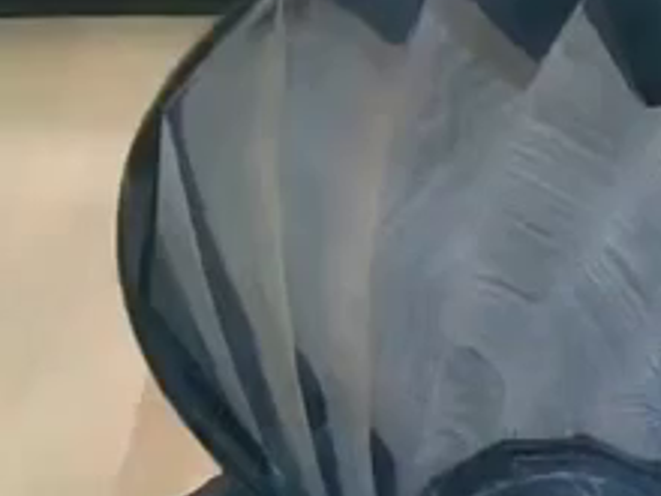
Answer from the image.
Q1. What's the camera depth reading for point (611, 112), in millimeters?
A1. About 132mm

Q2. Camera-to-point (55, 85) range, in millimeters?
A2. About 318mm

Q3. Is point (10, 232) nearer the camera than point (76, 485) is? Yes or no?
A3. No

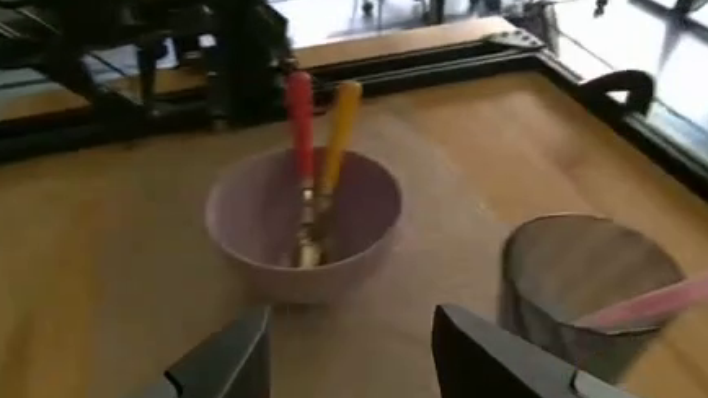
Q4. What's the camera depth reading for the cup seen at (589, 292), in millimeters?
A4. About 320mm

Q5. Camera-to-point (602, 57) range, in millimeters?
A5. About 2799mm

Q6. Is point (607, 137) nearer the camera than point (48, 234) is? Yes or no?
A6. No

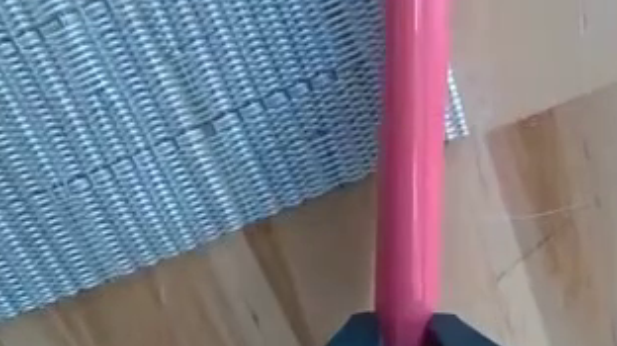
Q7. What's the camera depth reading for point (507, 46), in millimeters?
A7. About 111mm

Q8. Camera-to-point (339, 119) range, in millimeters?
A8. About 115mm

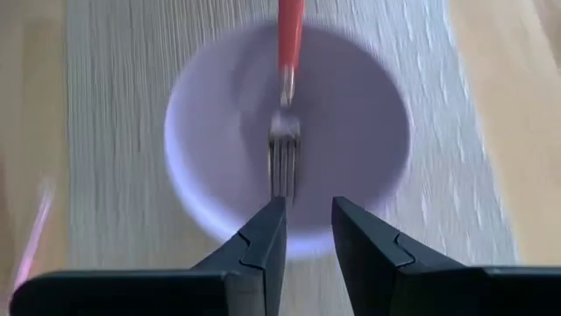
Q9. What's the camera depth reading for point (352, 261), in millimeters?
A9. About 82mm

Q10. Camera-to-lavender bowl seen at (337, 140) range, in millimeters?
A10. About 212mm

